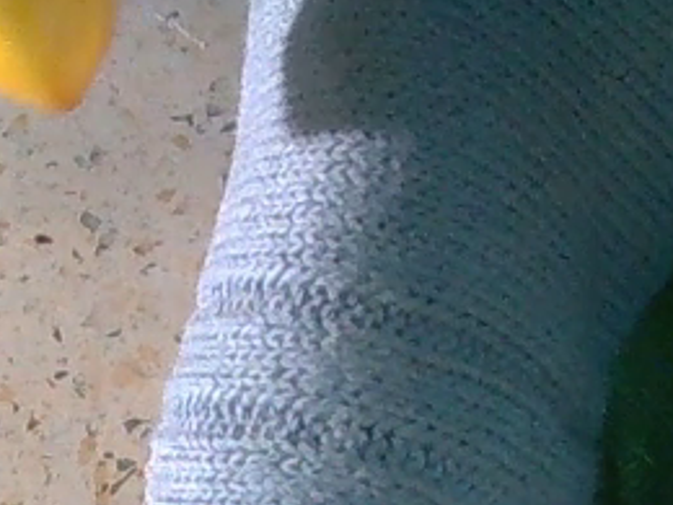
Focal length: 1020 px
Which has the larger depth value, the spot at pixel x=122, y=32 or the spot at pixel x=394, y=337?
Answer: The spot at pixel x=122, y=32
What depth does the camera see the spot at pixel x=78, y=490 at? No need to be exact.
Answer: 13 cm
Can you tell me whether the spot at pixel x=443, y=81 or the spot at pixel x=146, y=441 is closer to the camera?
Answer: The spot at pixel x=443, y=81
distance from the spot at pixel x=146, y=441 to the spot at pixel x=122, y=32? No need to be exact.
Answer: 7 cm
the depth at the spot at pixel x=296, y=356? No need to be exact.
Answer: 9 cm
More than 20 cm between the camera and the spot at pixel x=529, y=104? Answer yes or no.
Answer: No
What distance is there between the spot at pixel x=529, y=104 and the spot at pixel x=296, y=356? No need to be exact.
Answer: 3 cm
